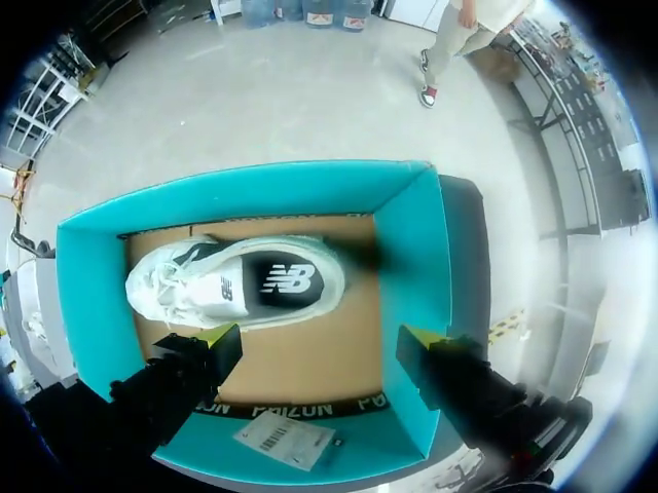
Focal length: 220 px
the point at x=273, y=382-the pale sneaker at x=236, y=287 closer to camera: the pale sneaker at x=236, y=287
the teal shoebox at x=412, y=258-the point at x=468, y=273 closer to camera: the teal shoebox at x=412, y=258
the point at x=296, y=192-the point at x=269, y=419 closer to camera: the point at x=296, y=192
